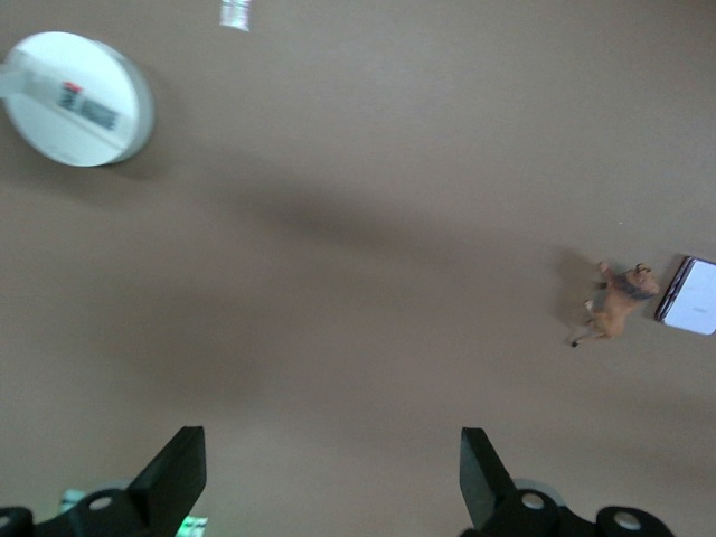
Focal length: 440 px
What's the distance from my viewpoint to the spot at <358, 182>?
46.9 centimetres
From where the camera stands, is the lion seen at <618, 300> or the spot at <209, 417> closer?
the lion seen at <618, 300>
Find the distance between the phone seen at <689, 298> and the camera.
51.8 centimetres
